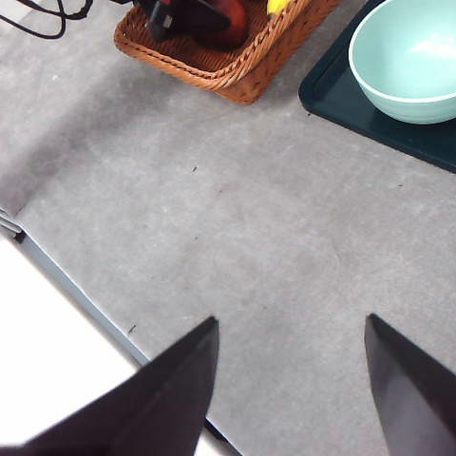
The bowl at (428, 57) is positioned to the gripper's right.
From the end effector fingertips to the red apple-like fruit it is 39.8 cm.
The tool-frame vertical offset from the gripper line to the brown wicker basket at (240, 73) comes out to 6.1 cm up.
